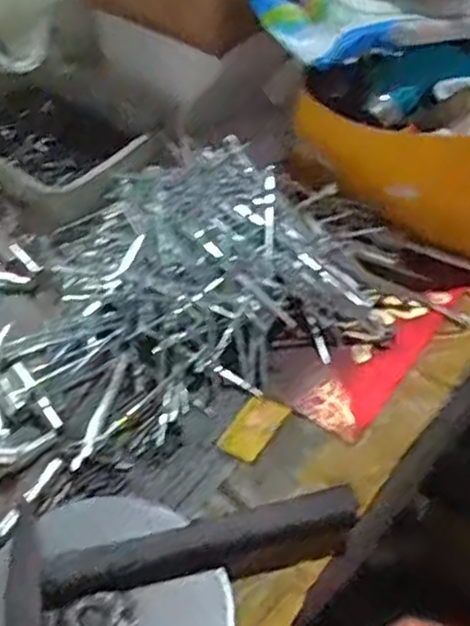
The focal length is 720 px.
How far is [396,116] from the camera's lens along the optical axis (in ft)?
1.58

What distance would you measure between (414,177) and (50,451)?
283 mm

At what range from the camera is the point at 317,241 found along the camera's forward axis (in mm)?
479

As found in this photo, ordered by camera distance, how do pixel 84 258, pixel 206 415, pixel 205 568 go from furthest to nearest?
pixel 84 258
pixel 206 415
pixel 205 568

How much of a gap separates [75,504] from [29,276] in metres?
0.19

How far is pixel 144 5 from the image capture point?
0.55 m

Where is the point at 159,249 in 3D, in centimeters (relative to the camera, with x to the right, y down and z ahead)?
(-4.8, -4.1, 45.8)

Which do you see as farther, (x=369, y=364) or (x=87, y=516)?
(x=369, y=364)

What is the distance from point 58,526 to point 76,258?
0.19 m

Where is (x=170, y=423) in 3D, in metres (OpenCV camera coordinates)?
(-0.038, 0.065, 0.425)

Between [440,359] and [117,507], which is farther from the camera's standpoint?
[440,359]

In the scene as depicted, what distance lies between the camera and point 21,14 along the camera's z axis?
0.60m

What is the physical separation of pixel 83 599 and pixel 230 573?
72 mm

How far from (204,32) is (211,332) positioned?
233 mm

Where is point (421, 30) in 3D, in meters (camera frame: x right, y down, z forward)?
(0.119, -0.180, 0.464)

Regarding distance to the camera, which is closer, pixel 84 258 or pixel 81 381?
pixel 81 381

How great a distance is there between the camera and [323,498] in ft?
1.22

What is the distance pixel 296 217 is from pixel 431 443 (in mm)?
169

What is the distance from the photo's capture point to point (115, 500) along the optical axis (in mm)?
388

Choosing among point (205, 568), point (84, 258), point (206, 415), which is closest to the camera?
point (205, 568)

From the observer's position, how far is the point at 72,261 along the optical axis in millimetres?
498

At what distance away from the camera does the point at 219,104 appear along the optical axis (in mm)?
594

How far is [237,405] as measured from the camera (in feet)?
1.43
